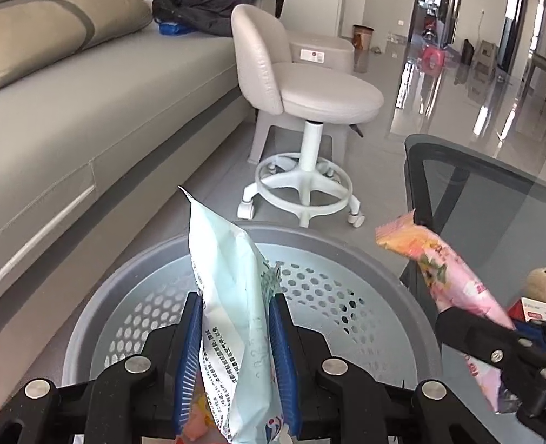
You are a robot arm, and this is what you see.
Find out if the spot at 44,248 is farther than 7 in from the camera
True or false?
true

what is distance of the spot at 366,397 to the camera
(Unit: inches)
2.6

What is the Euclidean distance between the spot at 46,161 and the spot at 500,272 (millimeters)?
582

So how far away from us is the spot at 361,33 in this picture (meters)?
3.204

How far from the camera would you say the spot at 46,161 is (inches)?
13.7

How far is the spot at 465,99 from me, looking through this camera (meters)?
2.823

